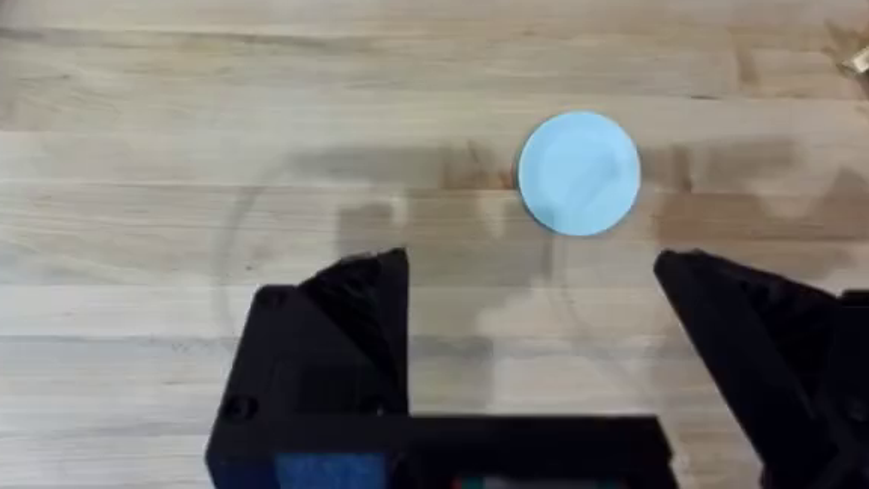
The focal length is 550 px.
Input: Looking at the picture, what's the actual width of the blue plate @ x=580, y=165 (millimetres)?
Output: 115 mm
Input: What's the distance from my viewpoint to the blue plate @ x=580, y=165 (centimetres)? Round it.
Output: 51 cm
